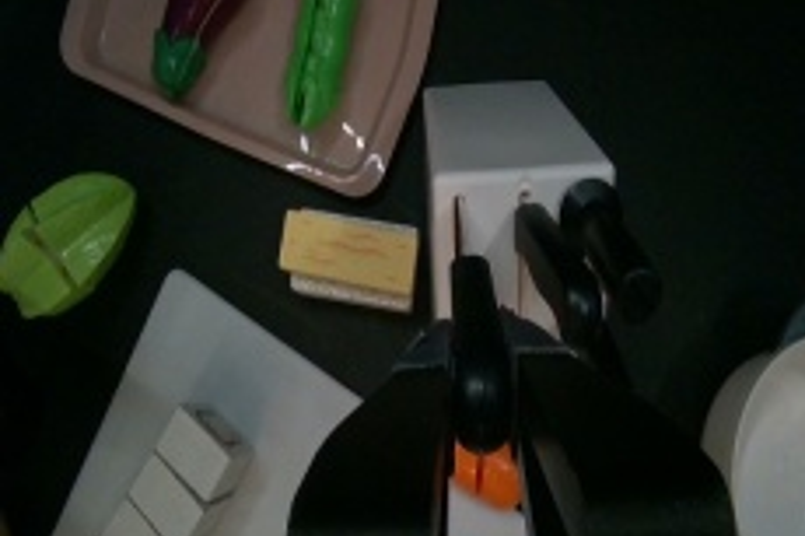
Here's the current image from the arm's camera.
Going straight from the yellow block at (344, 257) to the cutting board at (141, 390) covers 14.5 centimeters.
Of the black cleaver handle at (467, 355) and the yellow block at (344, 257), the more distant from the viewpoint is the yellow block.
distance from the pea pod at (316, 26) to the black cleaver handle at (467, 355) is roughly 25.8 centimeters
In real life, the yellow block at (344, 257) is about 7.6 centimeters long.
